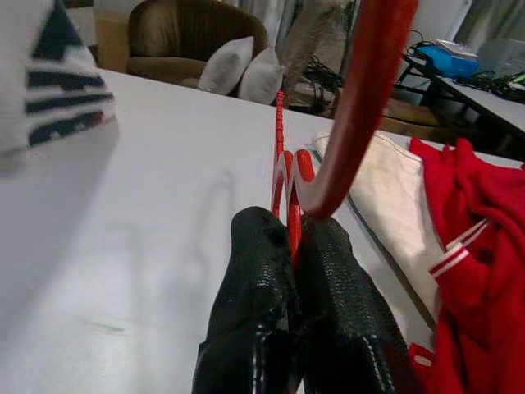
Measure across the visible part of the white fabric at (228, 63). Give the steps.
Real size ~ 12.3 cm
Opposite edges: (212, 56), (244, 71)
Size in pixels = sqrt((244 - 212)**2 + (71 - 56)**2) = 35 px
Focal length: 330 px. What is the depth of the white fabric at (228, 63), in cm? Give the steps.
Depth = focal length * real size / size in pixels = 330 * 12.3 / 35 = 116.0 cm
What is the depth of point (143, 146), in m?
0.390
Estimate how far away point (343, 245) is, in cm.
7.4
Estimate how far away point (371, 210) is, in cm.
32.5
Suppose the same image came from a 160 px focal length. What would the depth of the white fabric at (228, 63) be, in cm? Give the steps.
Depth = focal length * real size / size in pixels = 160 * 12.3 / 35 = 56.2 cm
